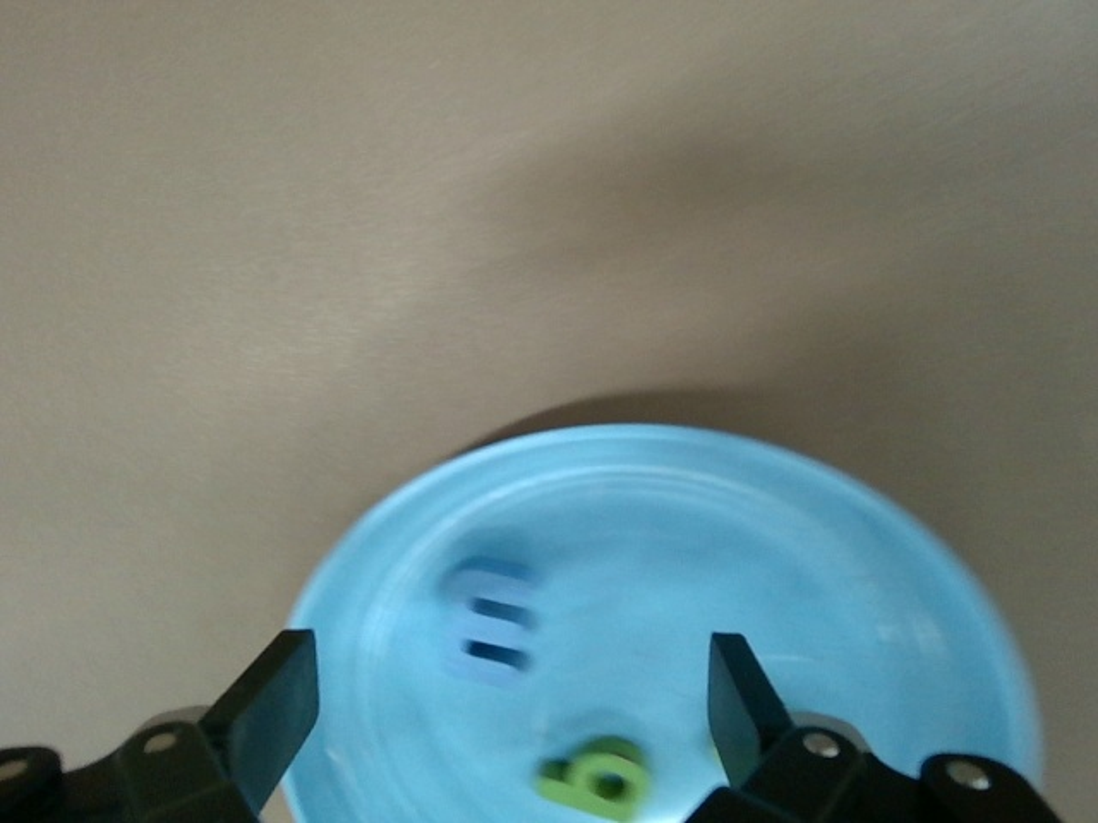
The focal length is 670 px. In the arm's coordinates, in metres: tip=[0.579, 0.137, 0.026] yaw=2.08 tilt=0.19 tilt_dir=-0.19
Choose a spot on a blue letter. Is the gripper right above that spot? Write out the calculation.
Blue letter: pixel (494, 618)
Where the gripper would land: (529, 614)
Error right in the picture ≈ -0.009 m
Error up in the picture ≈ 0.000 m
Picture right, in the arm's axes = (cos(yaw), sin(yaw)) = (cos(2.08), sin(2.08)) = (-0.487, 0.873)
Picture up, in the arm's axes = (-sin(yaw), cos(yaw)) = (-0.873, -0.487)
Move = error right × picture right + error up × picture up = -0.009 × (-0.487, 0.873) + 0.000 × (-0.873, -0.487) = (0.004, -0.008) m
Target = tip + move = (0.579, 0.137) + (0.004, -0.008) = (0.583, 0.129) m
Length of the move = √(0.004² + (-0.008)²) = 0.009 m
Lined up (within 0.02 m)? 0.009 < 0.02, so yes
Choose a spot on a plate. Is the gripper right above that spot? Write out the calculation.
Plate: pixel (790, 568)
Where the gripper would land: (529, 614)
Error right in the picture ≈ 0.072 m
Error up in the picture ≈ 0.016 m
Picture right, in the arm's axes = (cos(yaw), sin(yaw)) = (cos(2.08), sin(2.08)) = (-0.487, 0.873)
Picture up, in the arm's axes = (-sin(yaw), cos(yaw)) = (-0.873, -0.487)
Move = error right × picture right + error up × picture up = 0.072 × (-0.487, 0.873) + 0.016 × (-0.873, -0.487) = (-0.049, 0.055) m
Target = tip + move = (0.579, 0.137) + (-0.049, 0.055) = (0.530, 0.192) m
Length of the move = √((-0.049)² + 0.055²) = 0.074 m
Lined up (within 0.02 m)? 0.074 ≥ 0.02, so no
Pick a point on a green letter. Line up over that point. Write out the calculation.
Green letter: pixel (596, 775)
Where the gripper would land: (529, 614)
Error right in the picture ≈ 0.019 m
Error up in the picture ≈ -0.052 m
Picture right, in the arm's axes = (cos(yaw), sin(yaw)) = (cos(2.08), sin(2.08)) = (-0.487, 0.873)
Picture up, in the arm's axes = (-sin(yaw), cos(yaw)) = (-0.873, -0.487)
Move = error right × picture right + error up × picture up = 0.019 × (-0.487, 0.873) + (-0.052) × (-0.873, -0.487) = (0.036, 0.042) m
Target = tip + move = (0.579, 0.137) + (0.036, 0.042) = (0.615, 0.179) m
Length of the move = √(0.036² + 0.042²) = 0.055 m
Lined up before the move (within 0.02 m)? 0.055 ≥ 0.02, so no
